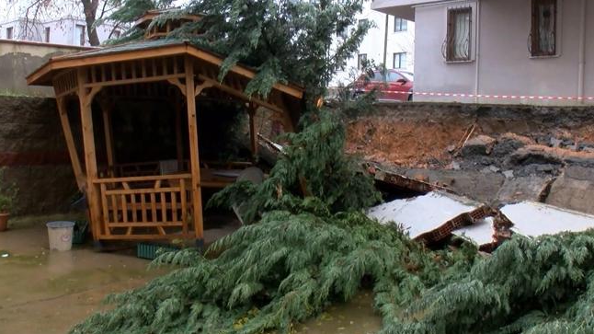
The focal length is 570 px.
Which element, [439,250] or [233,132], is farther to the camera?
[233,132]

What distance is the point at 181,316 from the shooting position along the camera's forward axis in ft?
16.9

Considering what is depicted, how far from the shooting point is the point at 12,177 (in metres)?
9.91

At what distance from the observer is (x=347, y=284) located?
5.06 metres

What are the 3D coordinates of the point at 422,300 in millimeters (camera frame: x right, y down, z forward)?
(825, 875, 3722)

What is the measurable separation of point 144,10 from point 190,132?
3302 millimetres

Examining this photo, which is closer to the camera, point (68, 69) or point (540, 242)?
point (540, 242)

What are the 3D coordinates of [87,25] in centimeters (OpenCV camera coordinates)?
(-702, -476, 1905)

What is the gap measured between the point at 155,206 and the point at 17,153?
11.6 ft

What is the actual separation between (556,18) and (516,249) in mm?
10000

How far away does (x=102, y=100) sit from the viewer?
1004 centimetres

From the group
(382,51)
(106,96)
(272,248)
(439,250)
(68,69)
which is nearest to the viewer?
(272,248)

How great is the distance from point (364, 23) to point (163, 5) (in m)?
3.53

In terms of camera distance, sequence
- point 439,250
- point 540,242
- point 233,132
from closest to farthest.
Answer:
point 540,242
point 439,250
point 233,132

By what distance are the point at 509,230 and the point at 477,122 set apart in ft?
17.6

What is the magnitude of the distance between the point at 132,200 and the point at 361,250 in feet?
12.9

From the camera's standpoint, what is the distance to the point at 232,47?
781 centimetres

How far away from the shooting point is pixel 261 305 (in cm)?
538

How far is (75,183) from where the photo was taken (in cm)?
1070

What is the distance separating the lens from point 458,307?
3525mm

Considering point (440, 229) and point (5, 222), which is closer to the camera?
point (440, 229)

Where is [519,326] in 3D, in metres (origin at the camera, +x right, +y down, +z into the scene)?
(1.38, 0.99, 3.51)

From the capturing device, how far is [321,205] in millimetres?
6960
